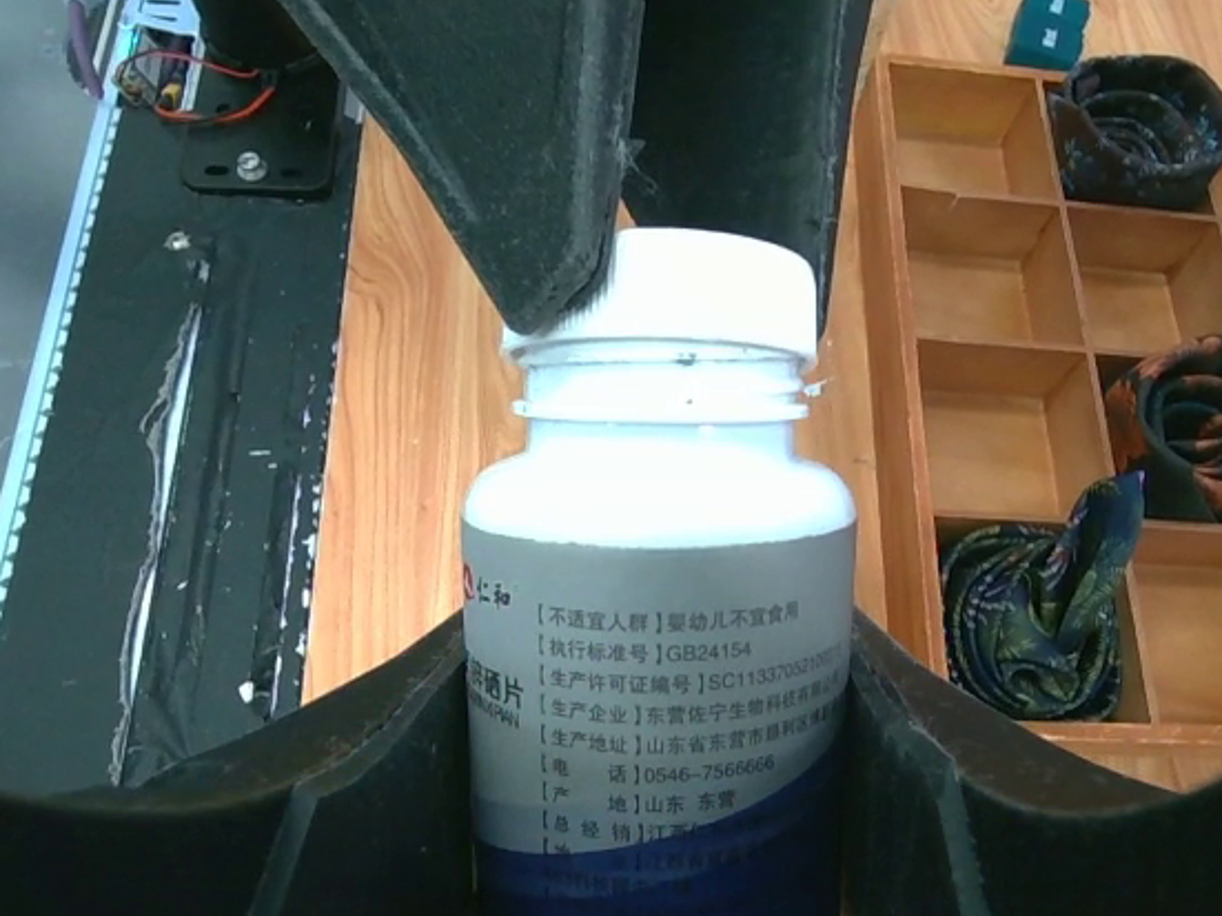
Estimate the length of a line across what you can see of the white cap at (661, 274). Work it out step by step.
Real size ≈ 1.1 cm
Edges: (660, 337), (663, 228)
Size in pixels = √((663 - 660)² + (337 - 228)²) = 109 px
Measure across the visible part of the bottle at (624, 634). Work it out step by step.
Real size ≈ 4.4 cm
Edges: (466, 634), (848, 634)
Size in pixels = 848 - 466 = 382 px
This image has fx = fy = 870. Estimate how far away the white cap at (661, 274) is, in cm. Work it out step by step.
Distance from the camera = focal length × real size / size in pixels = 870 × 1.1 / 109 = 8.8 cm
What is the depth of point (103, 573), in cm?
35.0
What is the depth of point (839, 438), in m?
0.413
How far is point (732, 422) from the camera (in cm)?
9.2
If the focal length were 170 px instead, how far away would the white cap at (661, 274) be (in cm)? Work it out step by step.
Distance from the camera = focal length × real size / size in pixels = 170 × 1.1 / 109 = 1.7 cm
